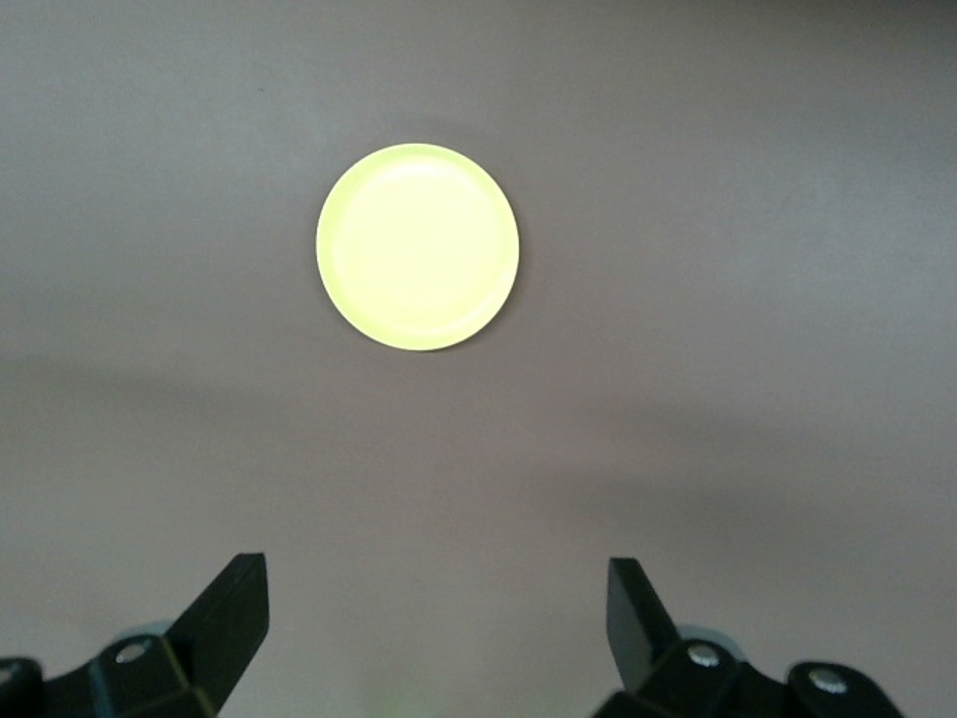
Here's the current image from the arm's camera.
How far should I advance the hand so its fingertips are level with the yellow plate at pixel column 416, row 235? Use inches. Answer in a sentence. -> The axial distance from the jaws to the yellow plate at pixel column 416, row 235 is 15 inches.
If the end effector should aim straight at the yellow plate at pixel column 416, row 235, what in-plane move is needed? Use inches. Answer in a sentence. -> The horizontal and vertical correction to target the yellow plate at pixel column 416, row 235 is 2 inches to the left and 5 inches up.
